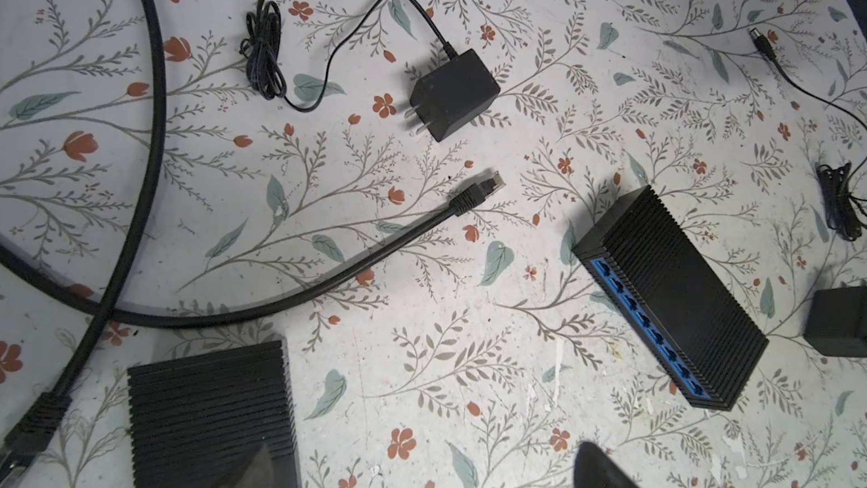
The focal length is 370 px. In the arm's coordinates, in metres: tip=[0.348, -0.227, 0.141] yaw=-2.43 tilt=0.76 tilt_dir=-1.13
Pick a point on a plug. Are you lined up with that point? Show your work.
Plug: at (482, 187)
Going straight down, the gripper lands at: (361, 406)
Error right in the image: about 0.076 m
Error up in the image: about 0.129 m
Image right, in the arm's axes = (cos(yaw), sin(yaw)) = (cos(-2.43), sin(-2.43)) = (-0.757, -0.653)
Image up, in the arm's axes = (-sin(yaw), cos(yaw)) = (0.653, -0.757)
Move = error right * image right + error up * image up = 0.076 * (-0.757, -0.653) + 0.129 * (0.653, -0.757) = (0.027, -0.147) m
New position = tip + move = (0.348, -0.227) + (0.027, -0.147) = (0.375, -0.374) m
Distance to move = sqrt(0.027^2 + (-0.147)^2) = 0.149 m
Lined up (within 0.02 m)? 0.149 >= 0.02, so no
